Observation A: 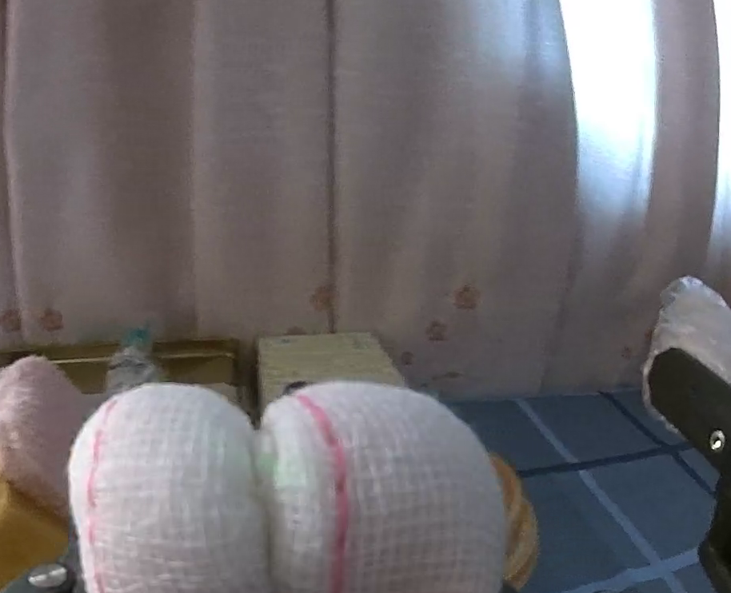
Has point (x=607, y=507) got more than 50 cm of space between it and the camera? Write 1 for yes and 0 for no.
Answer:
0
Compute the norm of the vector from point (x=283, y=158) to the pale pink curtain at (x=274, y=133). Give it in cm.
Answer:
1.9
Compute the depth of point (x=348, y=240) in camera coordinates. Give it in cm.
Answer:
35.2
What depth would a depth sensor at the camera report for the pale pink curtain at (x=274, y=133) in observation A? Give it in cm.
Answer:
30.6
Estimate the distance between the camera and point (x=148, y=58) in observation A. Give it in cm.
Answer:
26.7
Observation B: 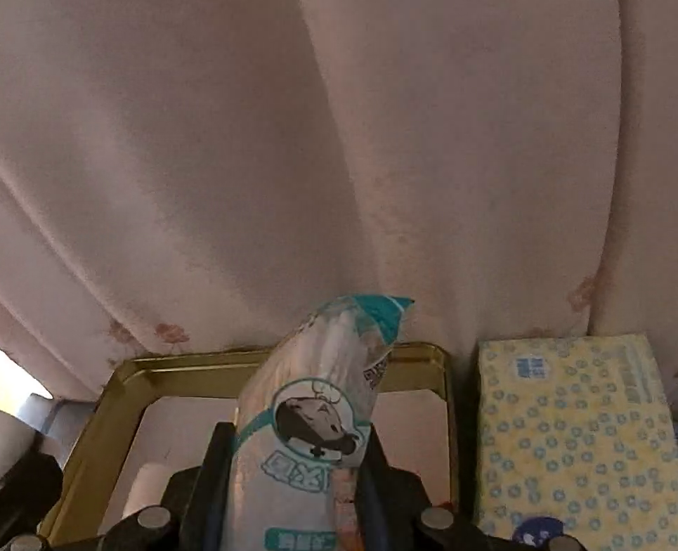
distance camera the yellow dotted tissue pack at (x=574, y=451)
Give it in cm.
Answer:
12.7
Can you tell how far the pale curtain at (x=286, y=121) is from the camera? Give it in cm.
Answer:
13.0
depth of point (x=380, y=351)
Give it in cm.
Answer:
10.6
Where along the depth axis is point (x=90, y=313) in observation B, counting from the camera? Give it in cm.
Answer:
20.3
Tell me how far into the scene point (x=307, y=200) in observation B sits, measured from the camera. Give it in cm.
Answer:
15.2
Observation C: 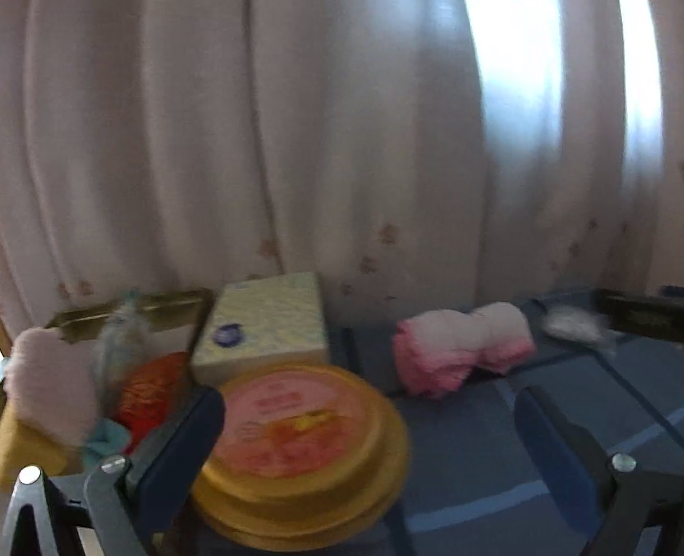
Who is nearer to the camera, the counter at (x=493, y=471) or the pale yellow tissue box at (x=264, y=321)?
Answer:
counter
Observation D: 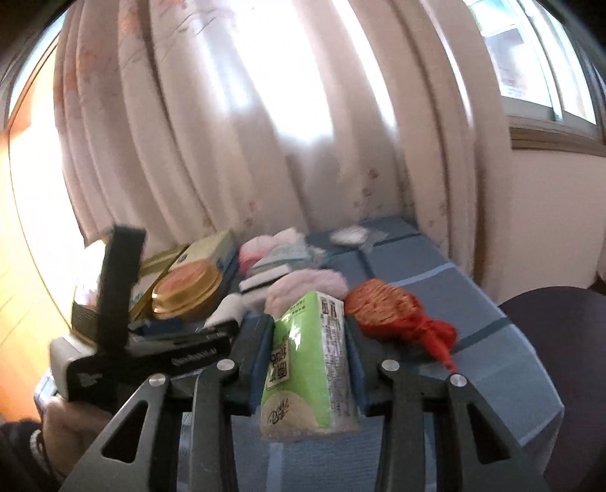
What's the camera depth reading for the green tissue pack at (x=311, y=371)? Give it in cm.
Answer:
8.0
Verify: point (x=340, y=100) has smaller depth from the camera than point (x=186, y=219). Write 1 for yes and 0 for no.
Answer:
1
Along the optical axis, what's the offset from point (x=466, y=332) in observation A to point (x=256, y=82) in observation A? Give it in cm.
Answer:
-9.5
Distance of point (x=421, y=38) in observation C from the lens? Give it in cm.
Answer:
21.9
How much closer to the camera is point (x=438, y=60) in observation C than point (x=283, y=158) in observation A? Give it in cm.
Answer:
8.6
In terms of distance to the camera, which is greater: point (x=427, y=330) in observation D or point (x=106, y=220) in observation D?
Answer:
point (x=106, y=220) in observation D
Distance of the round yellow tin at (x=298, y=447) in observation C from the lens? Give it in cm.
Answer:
14.8
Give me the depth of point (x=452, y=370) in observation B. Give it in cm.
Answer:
19.1
